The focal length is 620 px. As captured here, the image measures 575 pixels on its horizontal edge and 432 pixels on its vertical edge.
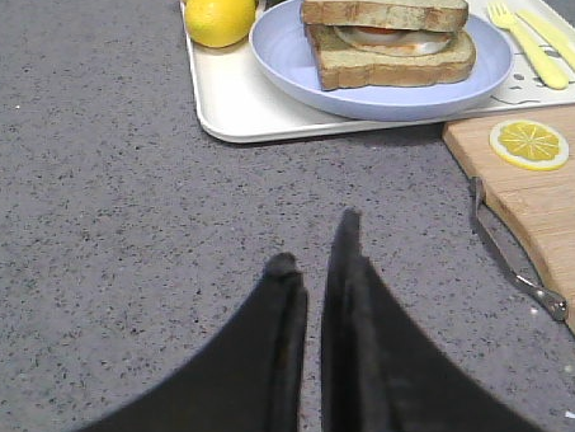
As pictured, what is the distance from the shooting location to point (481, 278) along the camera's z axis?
0.386 metres

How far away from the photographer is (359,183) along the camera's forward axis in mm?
446

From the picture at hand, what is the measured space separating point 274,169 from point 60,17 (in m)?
0.306

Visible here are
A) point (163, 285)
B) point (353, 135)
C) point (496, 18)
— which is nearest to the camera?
point (163, 285)

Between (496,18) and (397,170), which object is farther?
(496,18)

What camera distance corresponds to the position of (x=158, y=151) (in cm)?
46.5

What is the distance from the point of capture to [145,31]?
0.595 meters

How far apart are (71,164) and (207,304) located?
16.0 cm

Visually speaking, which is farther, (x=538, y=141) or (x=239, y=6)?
(x=239, y=6)

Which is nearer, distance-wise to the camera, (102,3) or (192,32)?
(192,32)

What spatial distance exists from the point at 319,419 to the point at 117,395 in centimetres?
10.3

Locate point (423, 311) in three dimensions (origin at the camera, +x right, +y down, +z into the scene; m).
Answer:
(0.080, 0.056, 0.367)

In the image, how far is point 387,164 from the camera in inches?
18.15

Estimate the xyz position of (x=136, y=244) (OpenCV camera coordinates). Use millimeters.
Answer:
(-94, 17, 401)

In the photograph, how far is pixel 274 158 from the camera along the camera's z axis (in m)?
0.465

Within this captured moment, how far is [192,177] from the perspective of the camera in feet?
1.469

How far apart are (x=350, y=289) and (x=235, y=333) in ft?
0.069

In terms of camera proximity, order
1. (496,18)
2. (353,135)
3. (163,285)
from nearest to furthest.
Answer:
(163,285) → (353,135) → (496,18)

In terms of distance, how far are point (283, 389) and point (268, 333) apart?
0.44 inches

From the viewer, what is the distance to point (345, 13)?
48.3 cm

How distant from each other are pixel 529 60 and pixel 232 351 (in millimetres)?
551

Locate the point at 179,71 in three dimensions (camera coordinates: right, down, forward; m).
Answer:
(-0.095, -0.127, 0.545)

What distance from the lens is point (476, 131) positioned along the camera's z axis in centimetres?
46.4
